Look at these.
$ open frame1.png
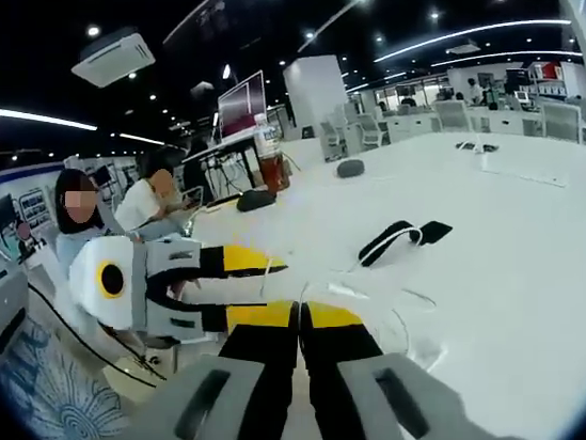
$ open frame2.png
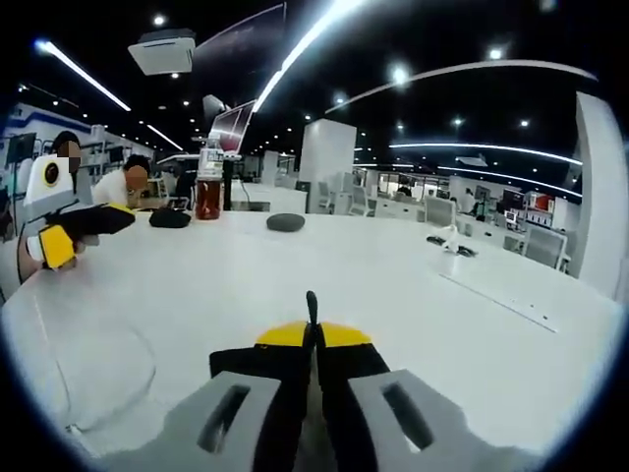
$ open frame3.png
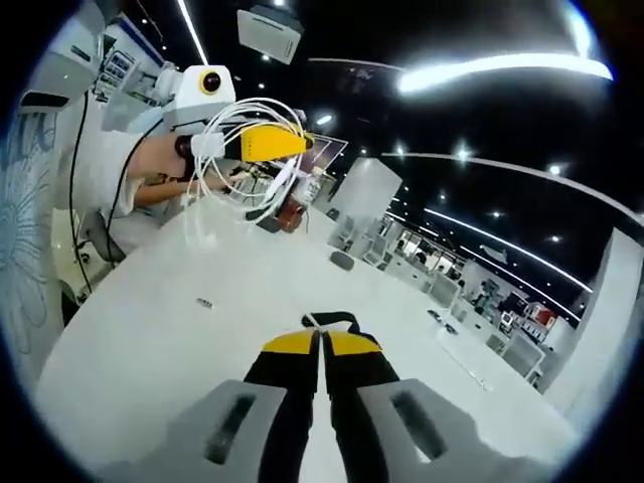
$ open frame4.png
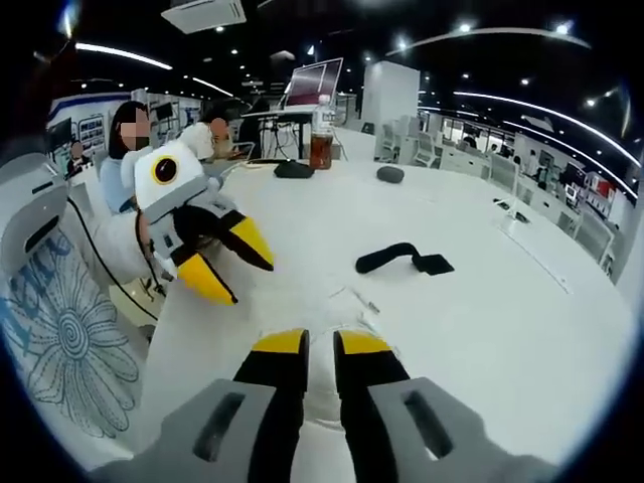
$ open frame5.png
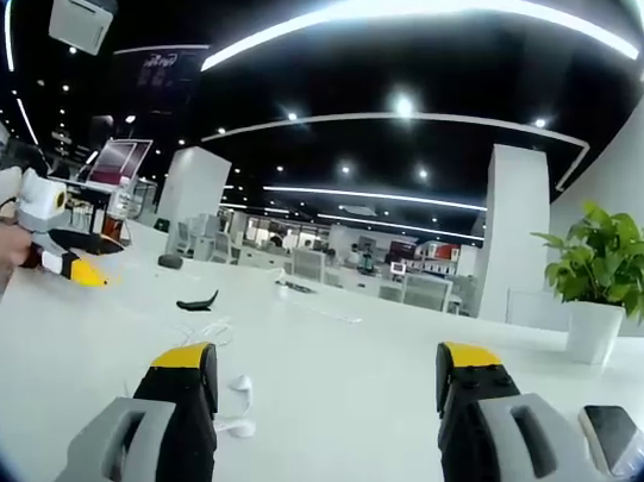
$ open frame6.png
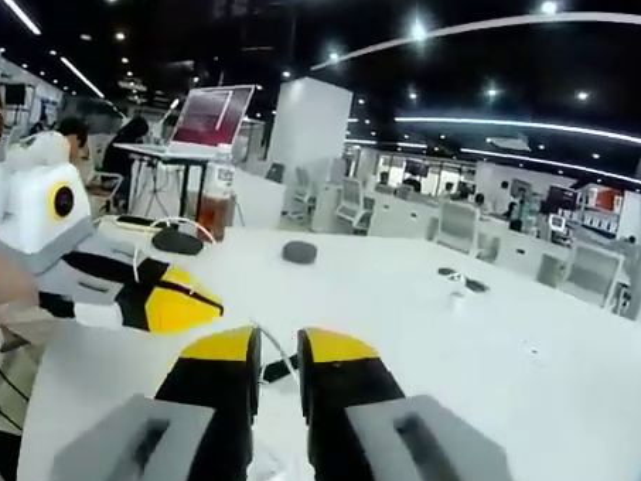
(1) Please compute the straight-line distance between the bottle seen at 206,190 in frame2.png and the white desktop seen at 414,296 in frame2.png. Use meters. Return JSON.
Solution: {"value_m": 0.466}
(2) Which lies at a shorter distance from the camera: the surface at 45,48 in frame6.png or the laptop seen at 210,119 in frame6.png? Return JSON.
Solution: {"value": "laptop seen at 210,119 in frame6.png"}
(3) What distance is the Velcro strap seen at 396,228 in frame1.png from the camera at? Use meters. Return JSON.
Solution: {"value_m": 0.223}
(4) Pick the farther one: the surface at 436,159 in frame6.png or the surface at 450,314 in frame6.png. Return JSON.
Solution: {"value": "surface at 436,159 in frame6.png"}
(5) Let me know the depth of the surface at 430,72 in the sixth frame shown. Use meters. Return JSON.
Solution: {"value_m": 3.715}
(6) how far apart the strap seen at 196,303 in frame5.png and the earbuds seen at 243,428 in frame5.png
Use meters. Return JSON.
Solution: {"value_m": 0.266}
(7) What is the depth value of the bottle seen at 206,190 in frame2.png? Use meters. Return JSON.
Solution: {"value_m": 0.436}
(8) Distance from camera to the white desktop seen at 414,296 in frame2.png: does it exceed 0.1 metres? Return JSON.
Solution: {"value": true}
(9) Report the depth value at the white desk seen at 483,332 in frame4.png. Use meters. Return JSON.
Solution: {"value_m": 0.150}
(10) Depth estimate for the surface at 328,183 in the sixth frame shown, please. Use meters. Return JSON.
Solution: {"value_m": 4.112}
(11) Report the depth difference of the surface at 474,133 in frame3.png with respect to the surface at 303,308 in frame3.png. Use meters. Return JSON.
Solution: {"value_m": 1.806}
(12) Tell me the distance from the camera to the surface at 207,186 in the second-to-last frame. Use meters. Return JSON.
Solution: {"value_m": 4.713}
